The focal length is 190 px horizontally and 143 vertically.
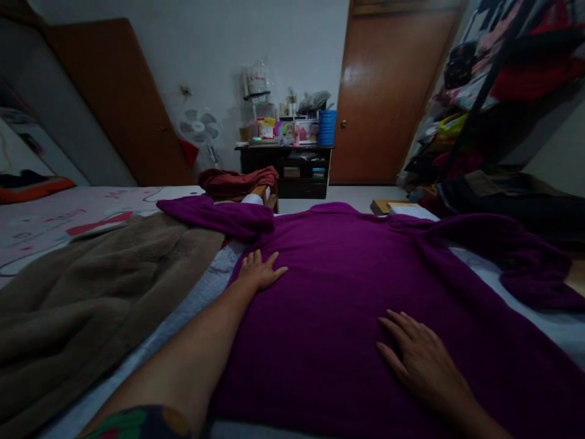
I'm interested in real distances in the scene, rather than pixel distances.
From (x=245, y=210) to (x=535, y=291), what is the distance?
2.118ft

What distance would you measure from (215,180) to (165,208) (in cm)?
37.5

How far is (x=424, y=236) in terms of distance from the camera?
0.526 metres

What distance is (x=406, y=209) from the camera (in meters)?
0.751

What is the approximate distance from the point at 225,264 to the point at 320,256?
9.90 inches

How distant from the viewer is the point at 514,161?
59.62 inches

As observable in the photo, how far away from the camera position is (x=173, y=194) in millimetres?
1153

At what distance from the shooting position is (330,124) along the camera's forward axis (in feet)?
5.075

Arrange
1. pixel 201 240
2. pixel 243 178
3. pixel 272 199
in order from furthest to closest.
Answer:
1. pixel 272 199
2. pixel 243 178
3. pixel 201 240

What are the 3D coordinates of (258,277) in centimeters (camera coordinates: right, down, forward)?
(-7.6, 17.2, 42.4)

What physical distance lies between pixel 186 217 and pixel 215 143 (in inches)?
76.65

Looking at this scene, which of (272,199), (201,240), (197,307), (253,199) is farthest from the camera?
(272,199)

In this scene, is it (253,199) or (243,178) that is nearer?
(253,199)

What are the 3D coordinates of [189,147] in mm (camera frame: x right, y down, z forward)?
(-1201, -1112, 2158)

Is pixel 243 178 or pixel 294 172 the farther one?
pixel 294 172

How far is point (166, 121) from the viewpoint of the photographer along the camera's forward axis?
1997 mm

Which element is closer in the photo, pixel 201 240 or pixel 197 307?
pixel 197 307

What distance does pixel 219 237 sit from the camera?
443 mm

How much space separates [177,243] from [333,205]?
1.983 feet

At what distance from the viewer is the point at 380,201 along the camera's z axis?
132.4cm

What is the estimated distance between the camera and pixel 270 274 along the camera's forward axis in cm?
45.2

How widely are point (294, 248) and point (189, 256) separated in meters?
0.281

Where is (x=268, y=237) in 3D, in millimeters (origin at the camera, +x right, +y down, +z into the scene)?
(-74, 75, 589)
